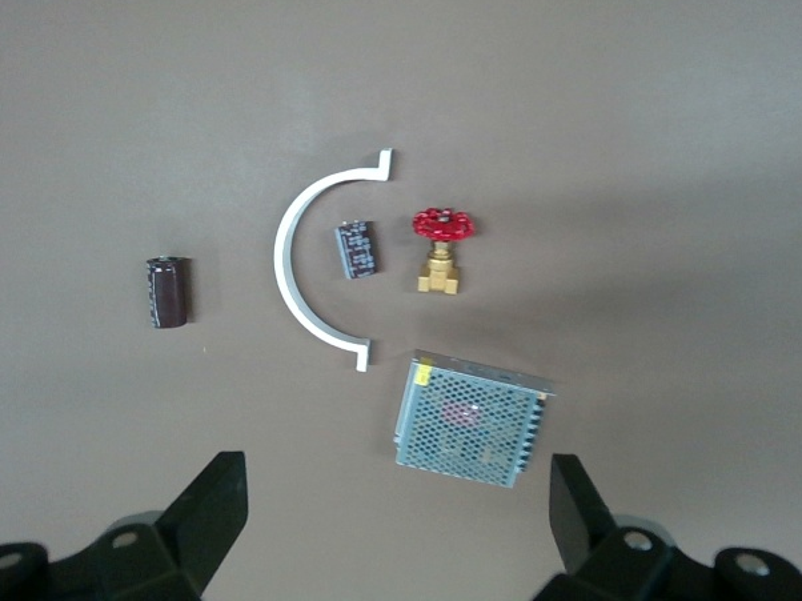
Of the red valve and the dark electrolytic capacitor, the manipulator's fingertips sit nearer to the red valve.
